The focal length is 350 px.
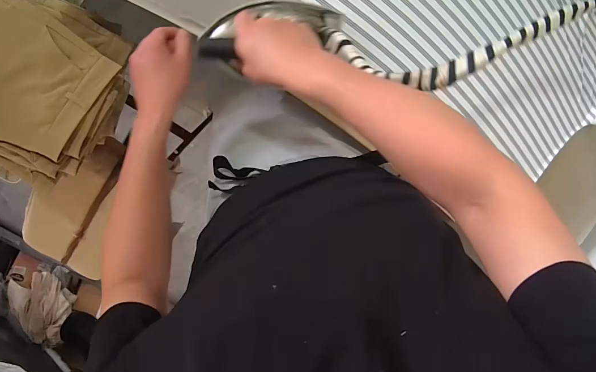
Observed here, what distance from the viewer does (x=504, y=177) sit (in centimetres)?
26.5

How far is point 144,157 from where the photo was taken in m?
0.401

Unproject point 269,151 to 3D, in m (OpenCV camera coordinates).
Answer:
(-0.041, -0.051, 0.509)

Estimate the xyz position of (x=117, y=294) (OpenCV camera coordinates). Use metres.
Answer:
(-0.216, 0.120, 0.361)

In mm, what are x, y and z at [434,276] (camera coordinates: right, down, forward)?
(107, 68, 252)

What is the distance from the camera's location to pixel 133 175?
0.398 metres

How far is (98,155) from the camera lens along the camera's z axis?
0.654 metres

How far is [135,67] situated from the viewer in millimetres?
412

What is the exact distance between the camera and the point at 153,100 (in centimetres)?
40.3

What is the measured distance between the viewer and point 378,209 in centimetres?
32.6

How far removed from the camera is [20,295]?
1188 millimetres

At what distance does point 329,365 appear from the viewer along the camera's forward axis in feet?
0.599
